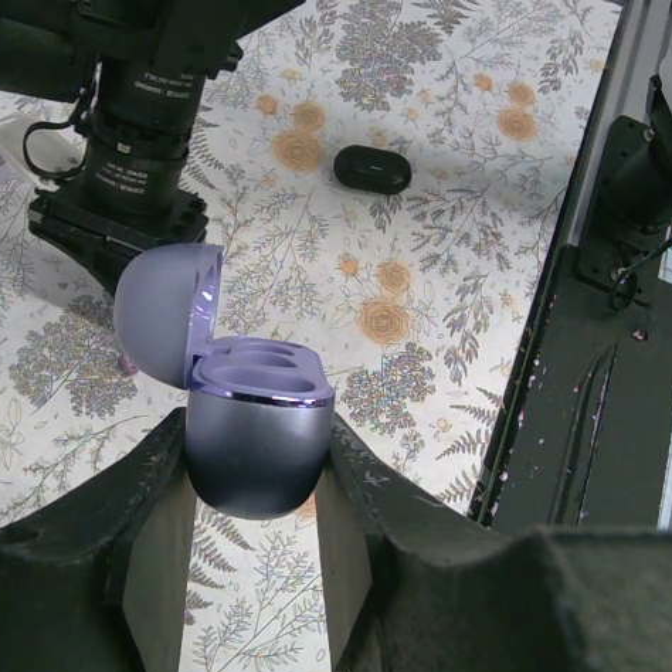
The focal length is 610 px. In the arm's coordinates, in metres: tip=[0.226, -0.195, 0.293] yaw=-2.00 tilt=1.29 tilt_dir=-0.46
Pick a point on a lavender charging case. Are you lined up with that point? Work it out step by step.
Lavender charging case: pixel (262, 396)
Spot straight below the gripper: (254, 423)
Offset right in the picture ≈ -0.003 m
Offset up in the picture ≈ -0.009 m (as if seen from straight overhead; perspective puts the point's pixel above the landing spot)
Picture right, in the arm's axes = (cos(yaw), sin(yaw)) = (cos(-2.00), sin(-2.00)) = (-0.416, -0.909)
Picture up, in the arm's axes = (-sin(yaw), cos(yaw)) = (0.909, -0.416)
Move = offset right · picture right + offset up · picture up = -0.003 · (-0.416, -0.909) + (-0.009) · (0.909, -0.416) = (-0.007, 0.006) m
Target = tip + move = (0.226, -0.195) + (-0.007, 0.006) = (0.219, -0.189) m
Distance to move = √((-0.007)² + 0.006²) = 0.009 m
Lined up (within 0.02 m)? 0.009 < 0.02, so yes
